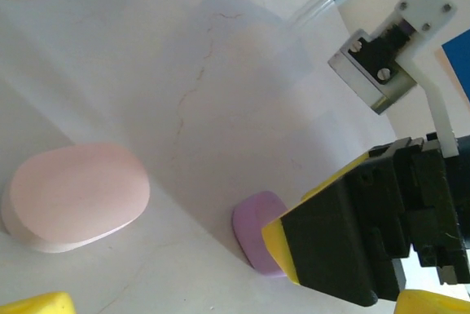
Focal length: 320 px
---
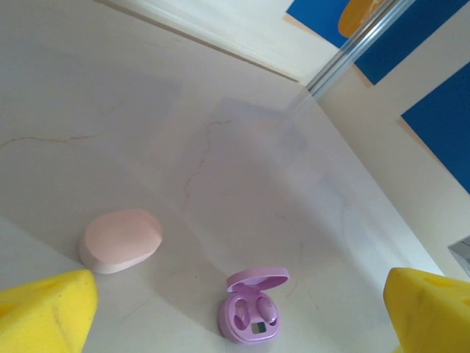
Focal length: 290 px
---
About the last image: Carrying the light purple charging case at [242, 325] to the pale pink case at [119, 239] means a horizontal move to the left in the frame.
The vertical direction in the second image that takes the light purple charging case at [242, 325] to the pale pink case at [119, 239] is up.
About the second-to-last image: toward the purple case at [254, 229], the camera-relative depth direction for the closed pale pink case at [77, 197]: farther
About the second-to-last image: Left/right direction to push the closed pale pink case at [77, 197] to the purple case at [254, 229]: right.
